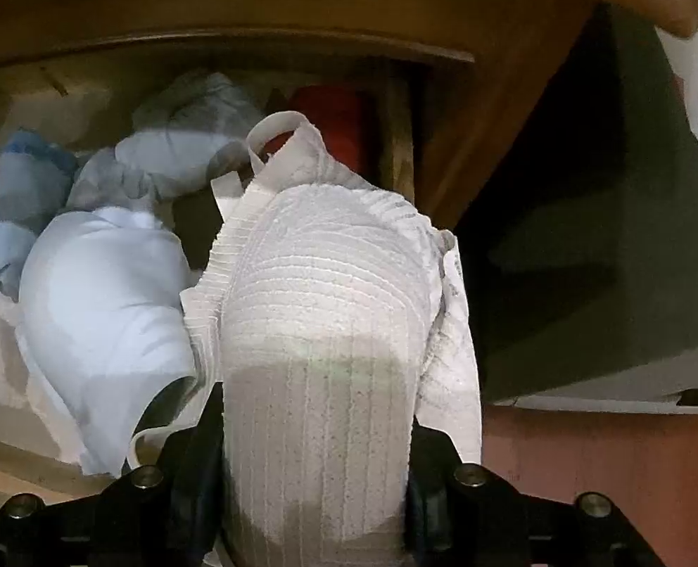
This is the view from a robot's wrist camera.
[request] The grey-green box at <663, 263> is how far from the camera (centimetres)? Reply in plain English.
[reply] Around 18.1 centimetres.
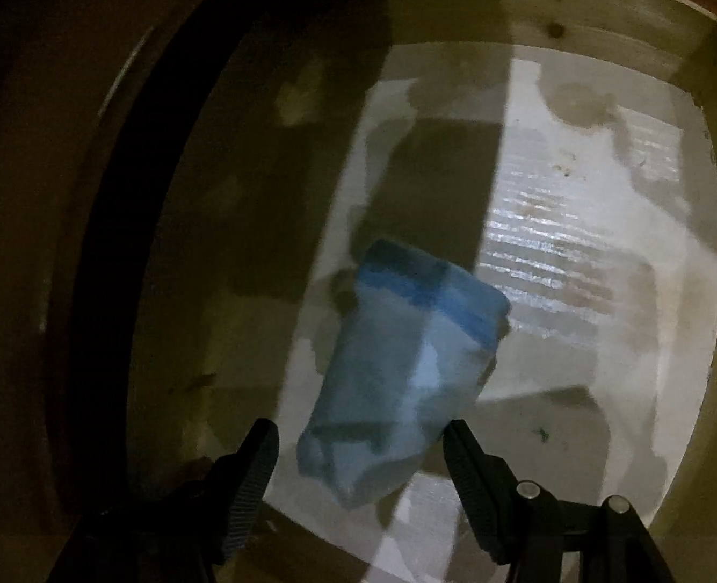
[request] The point at <345, 525> is how far from the camera (centimetres)? Reply in plain English.
[reply] Around 14.8 centimetres.
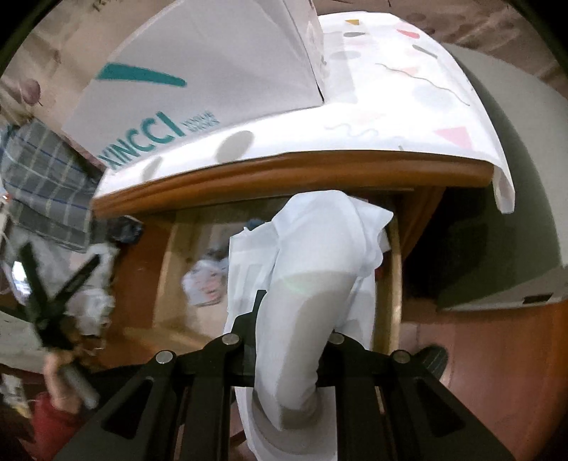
[request] The white cardboard shoe box at <199, 71> is how far from the camera (centimetres)? Reply in plain English.
[reply] Around 10.6 centimetres.
